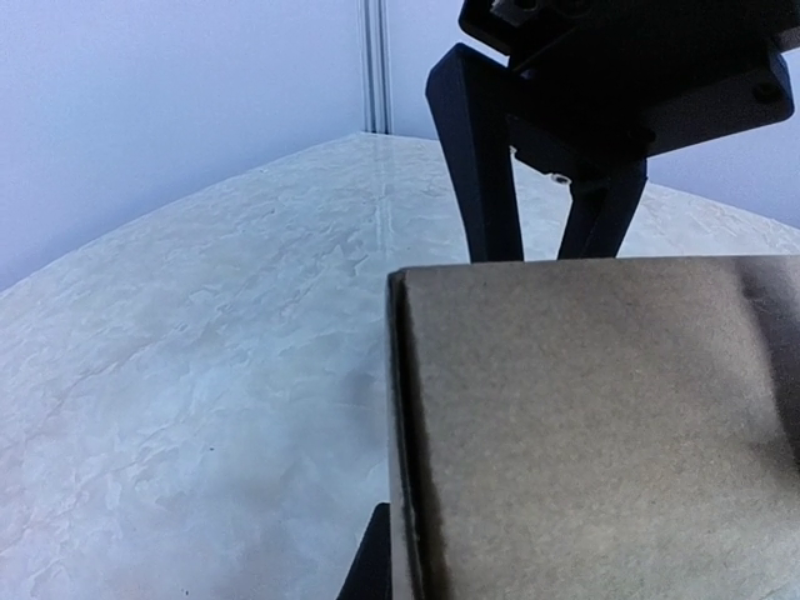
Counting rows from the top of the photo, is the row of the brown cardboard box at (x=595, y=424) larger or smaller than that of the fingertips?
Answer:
smaller
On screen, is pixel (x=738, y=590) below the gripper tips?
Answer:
yes
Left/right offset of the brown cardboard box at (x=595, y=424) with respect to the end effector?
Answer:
right: 22 millimetres
